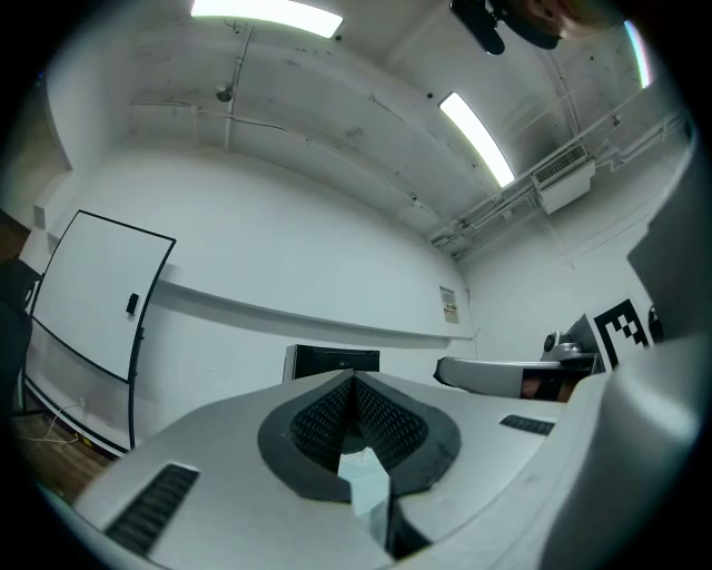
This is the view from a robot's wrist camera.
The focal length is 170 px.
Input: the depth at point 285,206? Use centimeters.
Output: About 145.2 cm.
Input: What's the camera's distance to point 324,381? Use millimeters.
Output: Around 92 mm.
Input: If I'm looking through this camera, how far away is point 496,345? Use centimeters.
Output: It's roughly 197.0 cm from the lens.
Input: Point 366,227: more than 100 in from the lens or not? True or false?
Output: False.
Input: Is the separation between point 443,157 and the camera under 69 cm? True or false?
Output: False.
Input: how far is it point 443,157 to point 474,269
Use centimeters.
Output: They're about 189.3 cm apart.
